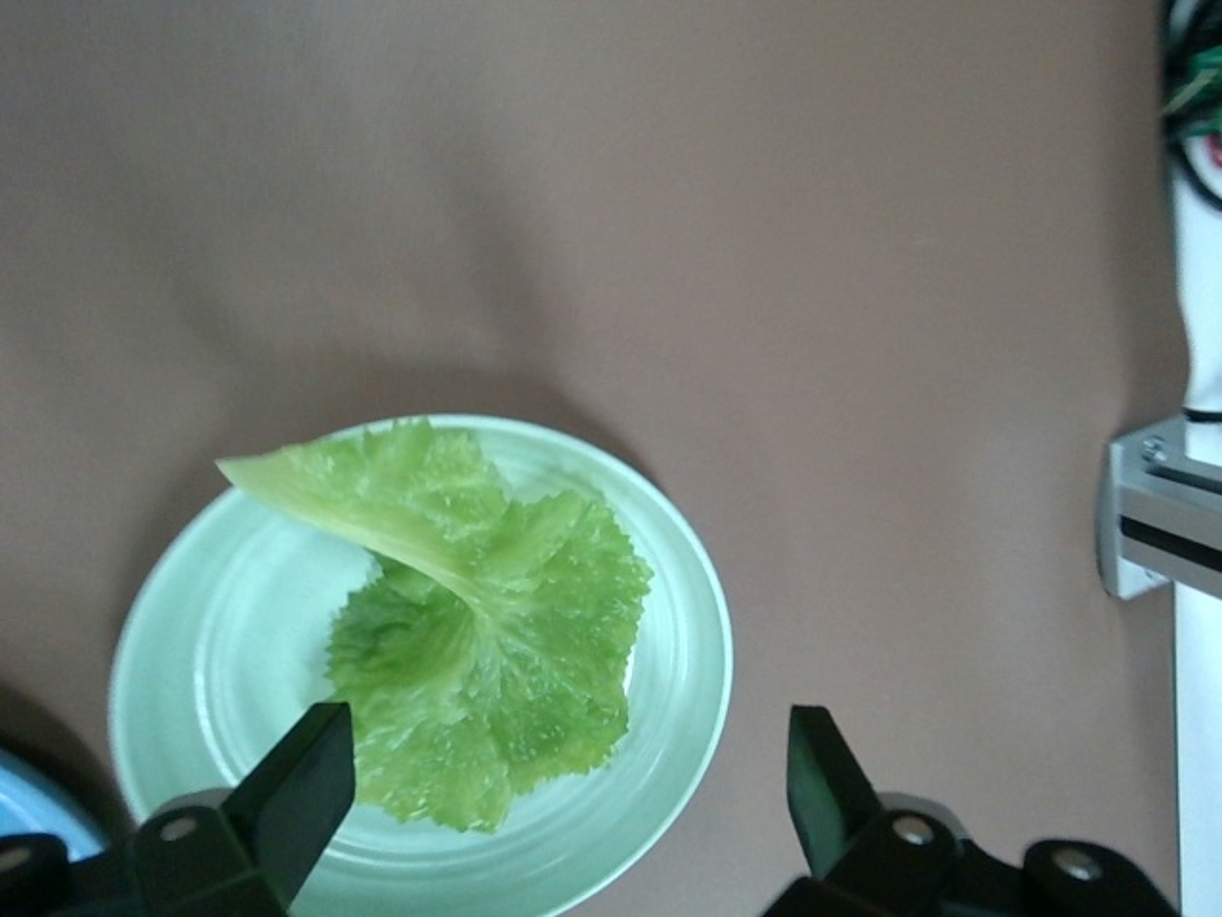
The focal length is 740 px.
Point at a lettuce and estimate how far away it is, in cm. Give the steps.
Position in the image: (478, 658)
Edge pixels: (329, 657), (625, 533)
Size in the image = √((625 - 329)² + (657 - 533)²) = 321 px
True size ≈ 10.7 cm
Depth = focal length · true size / size in the image = 740 · 10.7 / 321 = 24.7 cm
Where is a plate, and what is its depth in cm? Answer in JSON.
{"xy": [222, 644], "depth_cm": 23.1}
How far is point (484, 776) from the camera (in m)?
0.25
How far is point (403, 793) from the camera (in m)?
0.25
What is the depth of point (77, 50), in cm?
19.6
